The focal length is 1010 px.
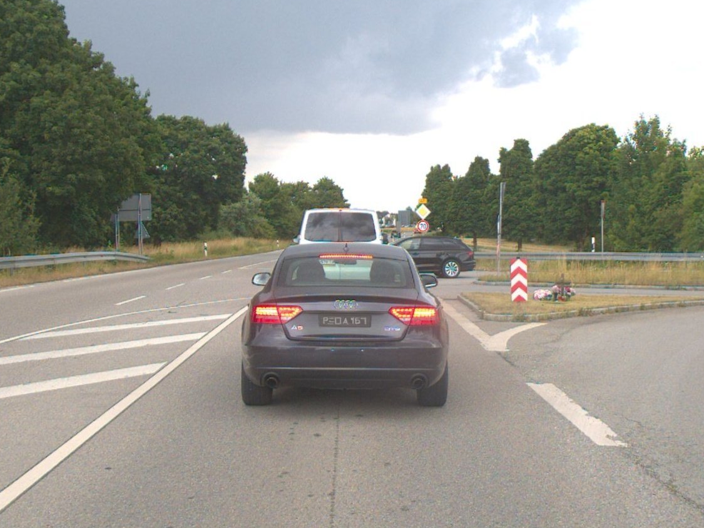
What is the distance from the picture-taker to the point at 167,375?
10.9 meters

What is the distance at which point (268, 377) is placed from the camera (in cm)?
815

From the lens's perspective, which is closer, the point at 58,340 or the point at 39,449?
the point at 39,449

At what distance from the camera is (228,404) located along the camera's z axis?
9.13 meters

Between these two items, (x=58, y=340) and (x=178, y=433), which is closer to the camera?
(x=178, y=433)

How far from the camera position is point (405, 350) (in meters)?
8.00

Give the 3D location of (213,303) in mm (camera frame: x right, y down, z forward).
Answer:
(-2955, 801, 21595)

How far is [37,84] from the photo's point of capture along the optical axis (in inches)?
1692

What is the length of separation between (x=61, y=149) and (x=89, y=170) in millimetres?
1575

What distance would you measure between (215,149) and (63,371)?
67.0m

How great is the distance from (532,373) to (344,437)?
3967 millimetres

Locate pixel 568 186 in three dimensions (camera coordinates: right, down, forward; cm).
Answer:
(1512, -519, 7015)

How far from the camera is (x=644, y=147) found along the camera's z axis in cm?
6320

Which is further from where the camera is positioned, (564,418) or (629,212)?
(629,212)

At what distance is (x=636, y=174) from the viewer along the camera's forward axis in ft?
210

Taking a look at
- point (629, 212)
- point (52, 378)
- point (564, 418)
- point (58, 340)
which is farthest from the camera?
point (629, 212)

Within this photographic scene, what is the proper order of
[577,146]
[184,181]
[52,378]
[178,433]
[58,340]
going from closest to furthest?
[178,433], [52,378], [58,340], [577,146], [184,181]

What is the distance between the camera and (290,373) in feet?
26.4

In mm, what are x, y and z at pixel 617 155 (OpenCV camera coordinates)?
(18476, -7171, 69631)

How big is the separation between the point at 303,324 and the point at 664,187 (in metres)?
49.6

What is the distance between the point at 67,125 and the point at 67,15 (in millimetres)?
8994

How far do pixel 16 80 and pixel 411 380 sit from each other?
38474 mm

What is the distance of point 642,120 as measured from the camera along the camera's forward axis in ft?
209
